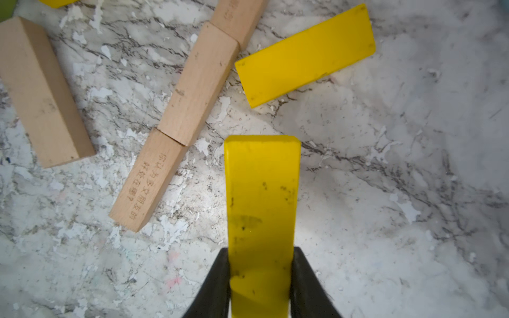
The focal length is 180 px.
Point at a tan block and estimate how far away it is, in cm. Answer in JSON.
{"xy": [161, 155], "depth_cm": 12.9}
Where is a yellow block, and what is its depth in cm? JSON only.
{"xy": [336, 43], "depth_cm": 11.8}
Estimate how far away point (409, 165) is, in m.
0.145
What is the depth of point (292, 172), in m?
0.071
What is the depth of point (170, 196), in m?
0.149
